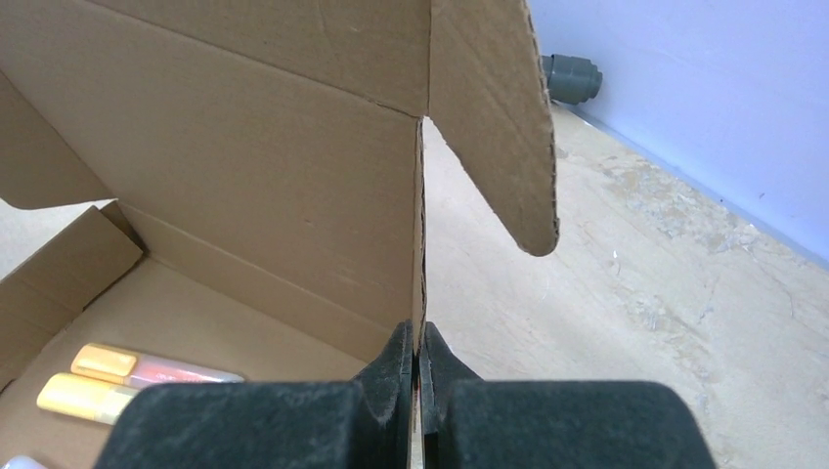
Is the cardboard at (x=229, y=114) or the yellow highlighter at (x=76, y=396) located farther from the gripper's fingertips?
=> yellow highlighter
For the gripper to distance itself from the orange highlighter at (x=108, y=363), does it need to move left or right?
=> right
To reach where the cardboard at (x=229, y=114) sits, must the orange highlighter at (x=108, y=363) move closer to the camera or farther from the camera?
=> closer
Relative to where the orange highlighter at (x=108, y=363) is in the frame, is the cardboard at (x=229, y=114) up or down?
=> up
